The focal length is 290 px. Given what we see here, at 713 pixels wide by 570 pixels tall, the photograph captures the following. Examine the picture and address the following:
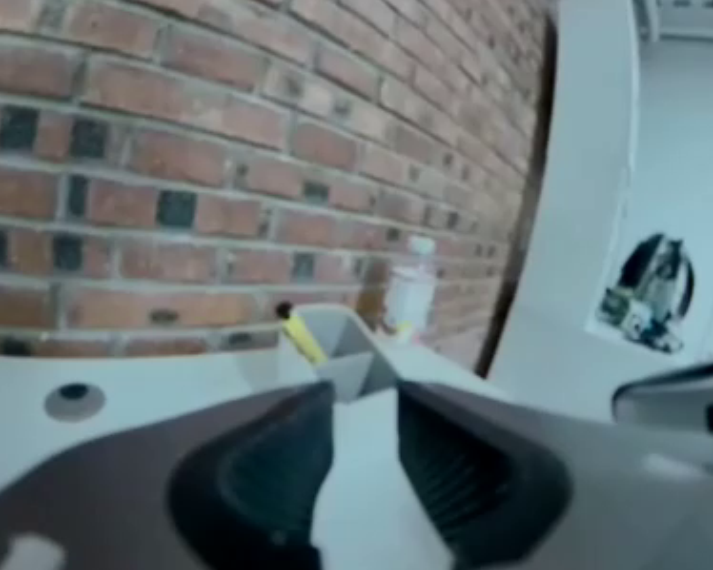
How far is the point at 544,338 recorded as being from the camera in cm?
80.3

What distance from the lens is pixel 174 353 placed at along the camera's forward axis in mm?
326

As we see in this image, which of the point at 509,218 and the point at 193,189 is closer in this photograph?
the point at 193,189

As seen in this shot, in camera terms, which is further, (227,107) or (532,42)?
(532,42)

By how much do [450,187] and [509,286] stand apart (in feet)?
1.98

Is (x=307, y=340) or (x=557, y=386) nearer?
(x=307, y=340)

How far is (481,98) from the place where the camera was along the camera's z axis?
1.785 ft

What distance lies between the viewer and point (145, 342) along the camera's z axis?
29.9 centimetres

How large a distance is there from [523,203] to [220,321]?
37.64 inches

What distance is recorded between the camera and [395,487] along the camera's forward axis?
0.22 m

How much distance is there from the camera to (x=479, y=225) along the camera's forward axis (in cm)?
70.2

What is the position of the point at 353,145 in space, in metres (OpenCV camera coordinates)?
(-0.005, -0.203, 0.387)

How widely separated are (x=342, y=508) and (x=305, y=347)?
5.06 inches

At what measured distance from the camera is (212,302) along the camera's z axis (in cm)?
33.8

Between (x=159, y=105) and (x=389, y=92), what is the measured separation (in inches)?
13.11

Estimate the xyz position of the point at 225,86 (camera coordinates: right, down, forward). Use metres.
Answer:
(-0.147, -0.215, 0.255)

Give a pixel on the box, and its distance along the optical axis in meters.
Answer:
(346, 347), 0.336 meters

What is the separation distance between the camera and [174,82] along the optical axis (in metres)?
0.22
